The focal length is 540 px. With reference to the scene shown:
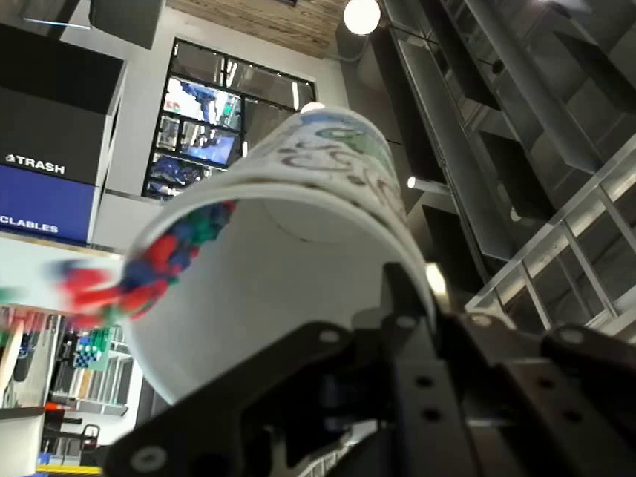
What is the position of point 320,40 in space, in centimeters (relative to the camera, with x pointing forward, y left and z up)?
(434.0, -1.6, 158.0)

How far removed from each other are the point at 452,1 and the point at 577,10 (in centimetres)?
129.2

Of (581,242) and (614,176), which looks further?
(581,242)

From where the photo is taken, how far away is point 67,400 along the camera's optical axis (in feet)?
14.97

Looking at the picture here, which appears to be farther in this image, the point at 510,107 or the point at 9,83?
the point at 510,107

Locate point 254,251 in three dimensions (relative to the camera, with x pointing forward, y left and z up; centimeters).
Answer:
(22.3, 2.6, -0.5)

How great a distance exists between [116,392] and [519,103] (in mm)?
3919

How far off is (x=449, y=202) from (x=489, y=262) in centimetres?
47.7

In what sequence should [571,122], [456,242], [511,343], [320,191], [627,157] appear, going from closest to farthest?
[511,343], [320,191], [627,157], [571,122], [456,242]

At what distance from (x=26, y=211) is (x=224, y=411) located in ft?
8.10

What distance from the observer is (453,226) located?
305.9 cm

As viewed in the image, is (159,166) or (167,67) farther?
(167,67)

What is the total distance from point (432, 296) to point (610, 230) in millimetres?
2383

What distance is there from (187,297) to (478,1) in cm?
314.2

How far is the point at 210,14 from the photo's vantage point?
13.648 feet

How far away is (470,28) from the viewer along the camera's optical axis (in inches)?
128.81

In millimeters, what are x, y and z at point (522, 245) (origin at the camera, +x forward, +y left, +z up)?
(2668, -993, -36)

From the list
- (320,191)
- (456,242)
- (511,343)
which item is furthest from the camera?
(456,242)

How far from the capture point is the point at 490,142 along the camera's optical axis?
2.69 metres

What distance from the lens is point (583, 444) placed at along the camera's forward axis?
0.08 m

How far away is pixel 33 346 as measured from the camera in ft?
15.02

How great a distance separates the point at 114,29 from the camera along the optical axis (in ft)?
10.30

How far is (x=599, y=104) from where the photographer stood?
234.2 centimetres
